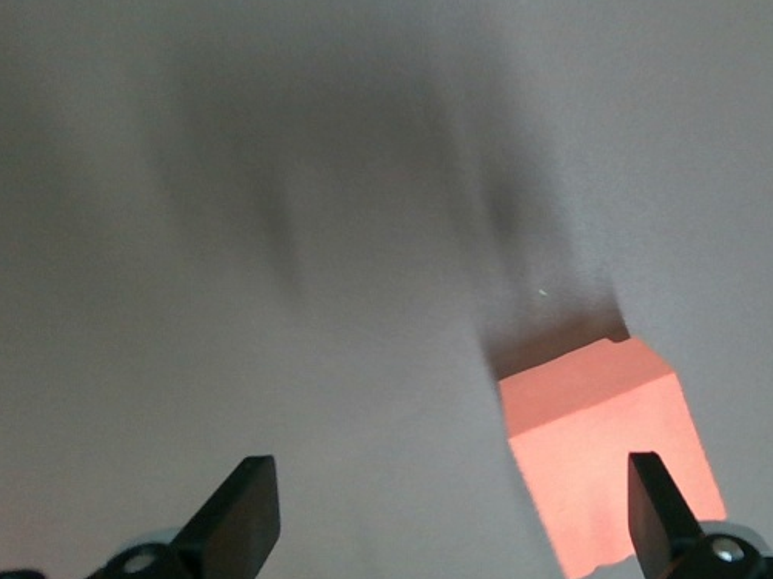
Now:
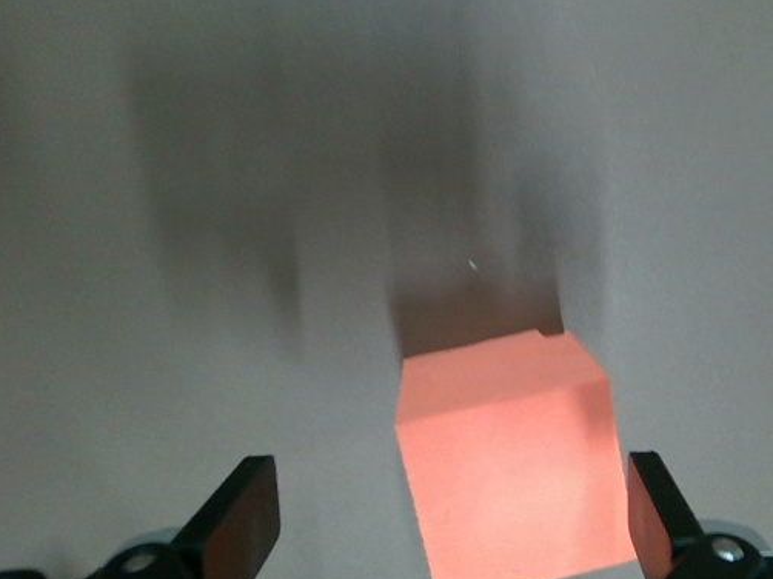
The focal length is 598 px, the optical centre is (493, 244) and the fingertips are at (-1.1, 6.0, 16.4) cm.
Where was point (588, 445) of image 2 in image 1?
[670, 435]
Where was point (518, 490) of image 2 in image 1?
[617, 477]
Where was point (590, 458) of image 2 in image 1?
[673, 446]
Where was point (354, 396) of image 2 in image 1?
[463, 418]
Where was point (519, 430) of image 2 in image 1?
[610, 428]
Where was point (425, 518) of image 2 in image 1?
[545, 510]
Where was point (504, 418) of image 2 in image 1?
[595, 420]
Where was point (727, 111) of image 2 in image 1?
[739, 121]
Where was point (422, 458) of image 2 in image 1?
[534, 462]
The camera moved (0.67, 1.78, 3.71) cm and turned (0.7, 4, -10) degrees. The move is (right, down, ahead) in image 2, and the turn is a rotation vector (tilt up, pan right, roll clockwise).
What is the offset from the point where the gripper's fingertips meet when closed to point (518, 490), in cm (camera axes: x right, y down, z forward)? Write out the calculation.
In image 1: (617, 477)
Lens distortion: small, but the point shifts too little to triangulate reliably
Depth by eye ≈ 17.7 cm
Right of the camera = (x − centre x) × depth / focal length = (518 − 493) × 17.7 / 598 = 0.7 cm
Down from the camera = (y − centre y) × depth / focal length = (490 − 244) × 17.7 / 598 = 7.3 cm
From the fingertips = (right, down, depth) − fingertips = (0.7, 7.3, 17.7) − (-1.1, 6.0, 16.4) = (1.8, 1.3, 1.3) cm
Between the fingers? maybe
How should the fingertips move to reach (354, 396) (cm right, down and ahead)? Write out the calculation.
In image 1: (463, 418)
Lens distortion: small
Corrected for the turn = (463, 418) rotated by (-0.7, -4, 10) degrees = (390, 416)
Parallax in x = 390 − 354 = 36 px
Pixels from centre = 390 − 493 = -103 px
Depth = (focal length × move right − pixels from centre × move ahead) / parallax = (598 × 0.67 − (-103) × 3.71) / 36 = (400.66 − (-382.13)) / 36 = 782.79 / 36 = 21.7 cm
Right of the camera = (x − centre x) × depth / focal length = (354 − 493) × 21.7 / 598 = -5.0 cm
Down from the camera = (y − centre y) × depth / focal length = (396 − 244) × 21.7 / 598 = 5.5 cm
From the fingertips = (right, down, depth) − fingertips = (-5.0, 5.5, 21.7) − (-1.1, 6.0, 16.4) = (-3.9, -0.5, 5.3) cm
Between the fingers? no
